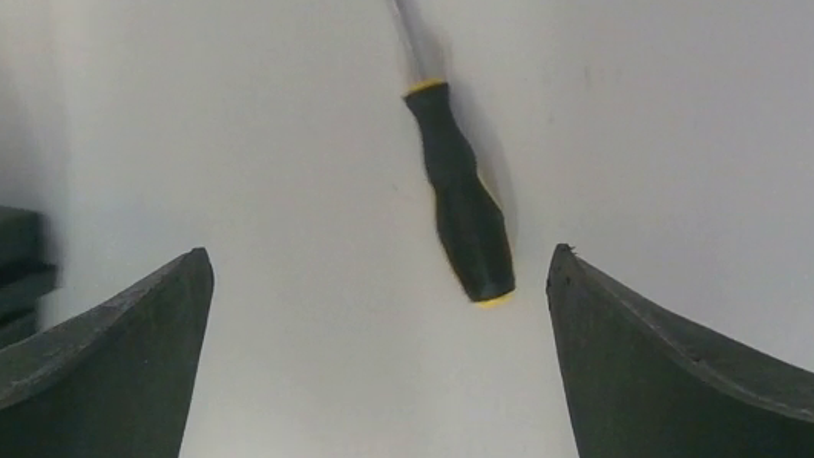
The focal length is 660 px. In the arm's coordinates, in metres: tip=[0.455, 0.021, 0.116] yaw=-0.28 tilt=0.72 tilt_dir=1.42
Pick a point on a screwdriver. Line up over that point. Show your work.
Screwdriver: at (468, 212)
Where the gripper would land: (412, 183)
Error right in the image ≈ 0.022 m
Error up in the image ≈ -0.006 m
Image right, in the arm's axes = (cos(yaw), sin(yaw)) = (cos(-0.28), sin(-0.28)) = (0.961, -0.276)
Image up, in the arm's axes = (-sin(yaw), cos(yaw)) = (0.276, 0.961)
Move = error right · image right + error up · image up = 0.022 · (0.961, -0.276) + (-0.006) · (0.276, 0.961) = (0.019, -0.012) m
Target = tip + move = (0.455, 0.021) + (0.019, -0.012) = (0.474, 0.009) m
Length of the move = √(0.019² + (-0.012)²) = 0.022 m
Lined up before the move (within 0.02 m)? 0.022 ≥ 0.02, so no
